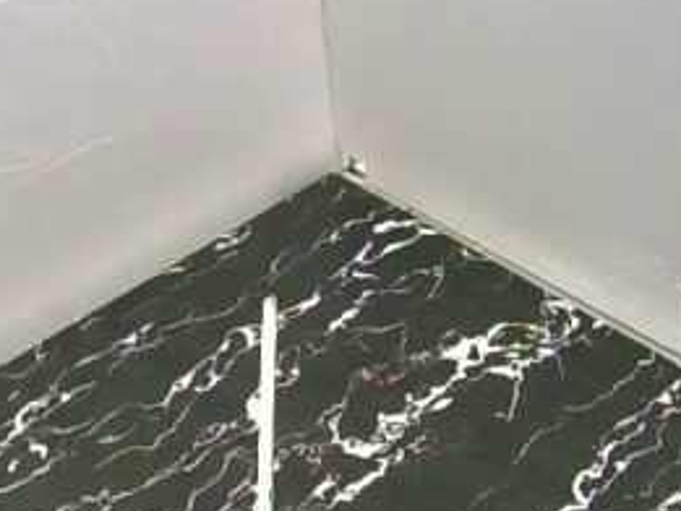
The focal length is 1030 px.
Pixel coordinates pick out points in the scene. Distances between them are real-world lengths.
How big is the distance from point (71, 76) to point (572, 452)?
43.2 cm

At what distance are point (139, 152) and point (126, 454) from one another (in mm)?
252

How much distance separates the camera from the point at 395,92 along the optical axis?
863 mm

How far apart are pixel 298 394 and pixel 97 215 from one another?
0.745ft

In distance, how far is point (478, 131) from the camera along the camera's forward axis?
80.9cm

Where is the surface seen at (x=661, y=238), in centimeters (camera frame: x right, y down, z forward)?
(22.0, -1.0, 71.6)

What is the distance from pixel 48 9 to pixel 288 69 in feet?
0.75

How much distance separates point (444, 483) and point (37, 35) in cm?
40.5

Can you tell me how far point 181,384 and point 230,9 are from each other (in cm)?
29.4

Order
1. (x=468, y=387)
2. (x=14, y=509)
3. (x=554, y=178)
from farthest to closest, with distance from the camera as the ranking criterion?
(x=554, y=178) > (x=468, y=387) > (x=14, y=509)

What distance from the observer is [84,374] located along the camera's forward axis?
29.36 inches

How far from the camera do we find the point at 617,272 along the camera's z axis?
0.76 meters

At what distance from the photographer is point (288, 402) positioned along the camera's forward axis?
70.6 centimetres

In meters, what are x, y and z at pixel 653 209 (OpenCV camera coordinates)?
(0.213, -0.029, 0.714)

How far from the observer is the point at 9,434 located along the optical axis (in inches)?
27.66

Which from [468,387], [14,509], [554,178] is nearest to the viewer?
[14,509]

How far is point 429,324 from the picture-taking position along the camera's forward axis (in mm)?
760

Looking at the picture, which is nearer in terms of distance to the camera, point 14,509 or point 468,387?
point 14,509

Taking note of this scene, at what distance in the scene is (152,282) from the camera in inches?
32.45

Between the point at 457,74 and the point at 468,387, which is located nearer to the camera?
the point at 468,387

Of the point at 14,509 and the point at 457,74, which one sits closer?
the point at 14,509

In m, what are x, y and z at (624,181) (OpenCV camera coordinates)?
(0.195, -0.049, 0.721)

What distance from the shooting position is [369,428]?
2.237ft
